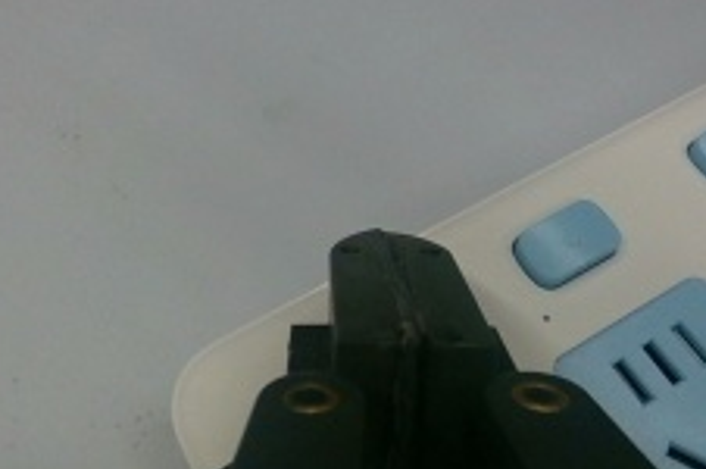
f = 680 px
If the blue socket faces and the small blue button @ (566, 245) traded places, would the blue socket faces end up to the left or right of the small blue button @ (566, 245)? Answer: left
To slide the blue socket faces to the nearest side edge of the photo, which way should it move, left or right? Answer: right
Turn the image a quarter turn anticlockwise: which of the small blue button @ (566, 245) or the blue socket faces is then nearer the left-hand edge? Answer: the small blue button
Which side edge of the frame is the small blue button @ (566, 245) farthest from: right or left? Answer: left
